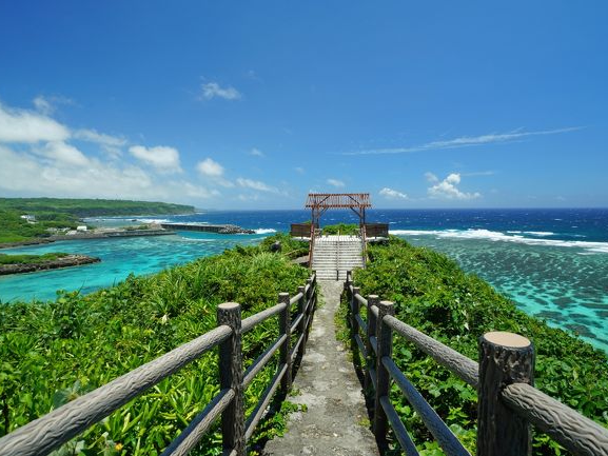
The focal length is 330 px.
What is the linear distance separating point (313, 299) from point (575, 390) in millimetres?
7362

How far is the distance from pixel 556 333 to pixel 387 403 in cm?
632

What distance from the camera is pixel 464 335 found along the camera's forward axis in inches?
198

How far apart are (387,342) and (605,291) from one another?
27008mm

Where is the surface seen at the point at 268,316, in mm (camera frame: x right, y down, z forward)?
(-419, 1048, 3905)

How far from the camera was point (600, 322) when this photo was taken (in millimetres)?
15870

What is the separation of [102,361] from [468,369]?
429cm

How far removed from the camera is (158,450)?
2.93 m

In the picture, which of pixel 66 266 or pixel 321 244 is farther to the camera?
pixel 66 266

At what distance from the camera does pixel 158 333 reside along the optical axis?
548 centimetres

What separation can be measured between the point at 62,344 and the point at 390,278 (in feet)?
22.4

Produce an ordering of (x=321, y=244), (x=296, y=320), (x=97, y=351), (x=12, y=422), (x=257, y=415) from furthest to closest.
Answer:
(x=321, y=244) > (x=296, y=320) > (x=97, y=351) > (x=257, y=415) > (x=12, y=422)

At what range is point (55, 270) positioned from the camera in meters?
37.7

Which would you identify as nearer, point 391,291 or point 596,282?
point 391,291

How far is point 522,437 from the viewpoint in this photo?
4.29 ft

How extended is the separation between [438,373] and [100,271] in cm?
3988

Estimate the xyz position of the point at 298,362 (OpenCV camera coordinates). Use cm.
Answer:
(-9, 261, 637)

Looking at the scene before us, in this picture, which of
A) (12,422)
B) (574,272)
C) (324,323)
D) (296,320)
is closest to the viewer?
(12,422)

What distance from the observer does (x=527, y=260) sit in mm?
33961

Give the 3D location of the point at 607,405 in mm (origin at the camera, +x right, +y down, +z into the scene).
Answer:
(2913, 1710, 3069)

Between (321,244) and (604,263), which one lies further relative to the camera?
(604,263)

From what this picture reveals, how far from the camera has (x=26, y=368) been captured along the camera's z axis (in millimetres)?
3782

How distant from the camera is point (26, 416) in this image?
2777 millimetres
